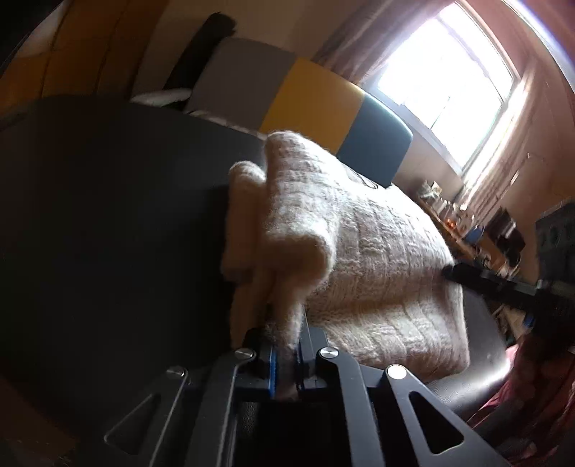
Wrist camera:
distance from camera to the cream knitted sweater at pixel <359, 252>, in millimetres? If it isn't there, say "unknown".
123
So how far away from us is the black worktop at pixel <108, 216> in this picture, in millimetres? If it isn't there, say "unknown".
118
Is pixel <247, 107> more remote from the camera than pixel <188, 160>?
Yes.
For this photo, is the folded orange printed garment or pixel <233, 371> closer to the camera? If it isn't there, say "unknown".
unknown
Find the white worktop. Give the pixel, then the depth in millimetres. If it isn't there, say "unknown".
unknown
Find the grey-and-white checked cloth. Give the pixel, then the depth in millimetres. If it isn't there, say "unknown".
unknown
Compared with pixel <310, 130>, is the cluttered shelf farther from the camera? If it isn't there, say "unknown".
Yes.
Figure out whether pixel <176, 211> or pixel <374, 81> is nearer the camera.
pixel <176, 211>
